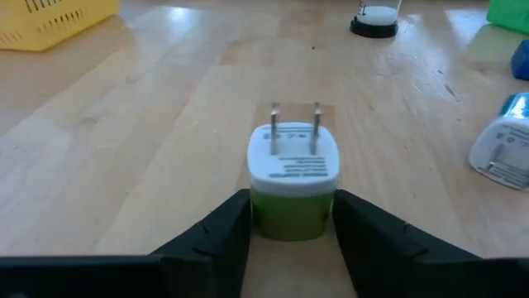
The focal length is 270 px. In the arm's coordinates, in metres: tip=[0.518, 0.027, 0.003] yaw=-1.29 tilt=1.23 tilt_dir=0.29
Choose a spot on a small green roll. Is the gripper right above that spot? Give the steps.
Small green roll: pixel (293, 207)
Going straight down, the gripper lands at: (291, 198)
Offset right in the image: about -0.001 m
Offset up in the image: about -0.016 m
Image right, in the arm's axes = (cos(yaw), sin(yaw)) = (cos(-1.29), sin(-1.29)) = (0.277, -0.961)
Image up, in the arm's axes = (-sin(yaw), cos(yaw)) = (0.961, 0.277)
Move = offset right * image right + offset up * image up = -0.001 * (0.277, -0.961) + (-0.016) * (0.961, 0.277) = (-0.016, -0.003) m
Target = tip + move = (0.518, 0.027) + (-0.016, -0.003) = (0.502, 0.024) m
Distance to move = sqrt((-0.016)^2 + (-0.003)^2) = 0.016 m
Lined up (within 0.02 m)? 0.016 < 0.02, so yes
